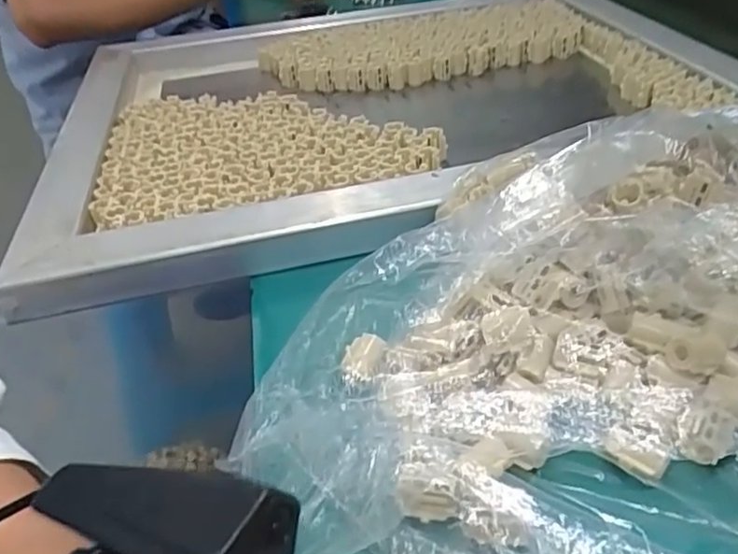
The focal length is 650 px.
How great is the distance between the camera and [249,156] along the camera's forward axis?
43.6cm

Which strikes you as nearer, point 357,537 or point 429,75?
point 357,537

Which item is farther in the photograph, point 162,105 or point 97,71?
point 97,71

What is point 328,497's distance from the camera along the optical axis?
0.230m

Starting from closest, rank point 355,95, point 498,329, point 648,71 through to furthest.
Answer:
point 498,329, point 648,71, point 355,95

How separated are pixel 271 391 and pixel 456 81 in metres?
0.379

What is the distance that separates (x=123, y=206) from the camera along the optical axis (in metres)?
0.399

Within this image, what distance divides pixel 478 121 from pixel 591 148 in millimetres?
289

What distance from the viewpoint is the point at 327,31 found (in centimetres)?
63.6

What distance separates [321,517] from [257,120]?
32.9 centimetres

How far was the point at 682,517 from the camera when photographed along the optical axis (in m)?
0.223

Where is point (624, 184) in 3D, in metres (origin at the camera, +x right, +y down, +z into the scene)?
(0.119, -0.043, 0.296)

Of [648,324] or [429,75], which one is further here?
[429,75]

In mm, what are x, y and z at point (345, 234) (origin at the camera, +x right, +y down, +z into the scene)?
(-13, -23, 360)

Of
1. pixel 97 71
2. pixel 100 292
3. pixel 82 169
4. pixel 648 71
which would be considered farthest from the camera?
pixel 97 71

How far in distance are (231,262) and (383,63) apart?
272 mm

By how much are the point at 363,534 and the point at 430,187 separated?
7.92 inches

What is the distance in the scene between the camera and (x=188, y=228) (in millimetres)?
363

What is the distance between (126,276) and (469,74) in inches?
14.05

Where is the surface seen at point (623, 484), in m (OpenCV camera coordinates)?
(0.092, 0.075, 0.232)

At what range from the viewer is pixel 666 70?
489mm

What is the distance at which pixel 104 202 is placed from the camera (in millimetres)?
402

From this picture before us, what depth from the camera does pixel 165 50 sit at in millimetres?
648
